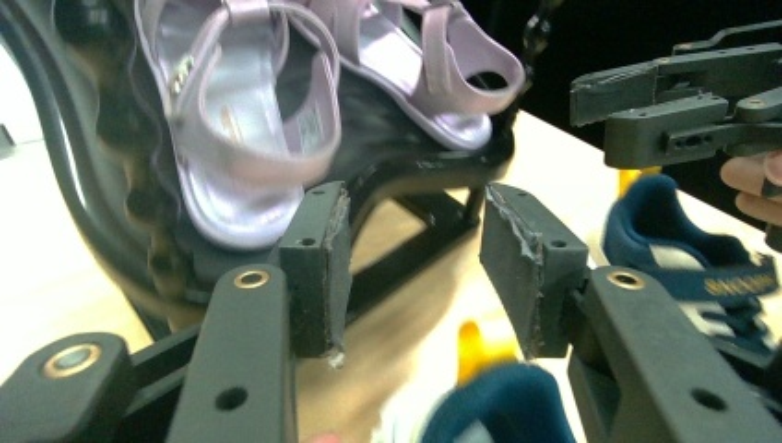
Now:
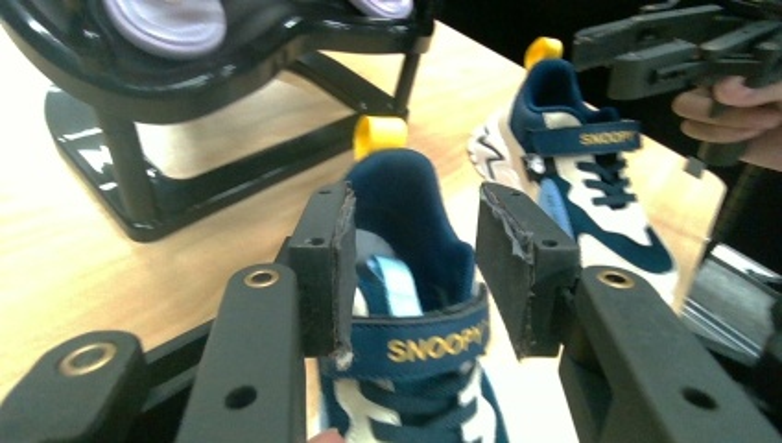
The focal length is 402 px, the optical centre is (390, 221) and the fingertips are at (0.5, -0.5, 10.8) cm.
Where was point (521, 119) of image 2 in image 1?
[620, 247]
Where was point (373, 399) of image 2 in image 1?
out of view
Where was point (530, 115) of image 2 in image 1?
[632, 245]
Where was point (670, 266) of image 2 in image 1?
out of view
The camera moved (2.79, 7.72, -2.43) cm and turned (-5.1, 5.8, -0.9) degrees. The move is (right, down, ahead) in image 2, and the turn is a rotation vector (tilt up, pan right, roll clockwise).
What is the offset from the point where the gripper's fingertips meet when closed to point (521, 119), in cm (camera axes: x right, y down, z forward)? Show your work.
In image 1: (620, 247)
Lens distortion: small
Corrected for the turn = (620, 247) rotated by (5.1, -5.8, 0.9) degrees = (568, 214)
Shift in y = 214 - 119 = 95 px
Pixels from centre = 214 - 221 = -7 px
Depth = (focal length * move down - pixels from centre * move ahead) / shift = (402 * 7.72 - (-7) * (-2.43)) / 95 = (3103.44 - 17.01) / 95 = 3086.43 / 95 = 32.5 cm
Right of the camera = (x - centre x) * depth / focal length = (521 - 390) * 32.5 / 402 = 10.6 cm
Down from the camera = (y - centre y) * depth / focal length = (119 - 221) * 32.5 / 402 = -8.2 cm
Offset = (right, down, depth) - fingertips = (10.6, -8.2, 32.5) - (0.5, -0.5, 10.8) = (10.1, -7.7, 21.7) cm
Between the fingers? no
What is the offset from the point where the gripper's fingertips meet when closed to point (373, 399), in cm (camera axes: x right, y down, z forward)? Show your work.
In image 1: out of view, so can't triangulate
Depth by eye: about 14.4 cm
Right of the camera = (x - centre x) * depth / focal length = (373 - 390) * 14.4 / 402 = -0.6 cm
Down from the camera = (y - centre y) * depth / focal length = (399 - 221) * 14.4 / 402 = 6.4 cm
Offset = (right, down, depth) - fingertips = (-0.6, 6.4, 14.4) - (0.5, -0.5, 10.8) = (-1.1, 6.9, 3.6) cm
Between the fingers? no
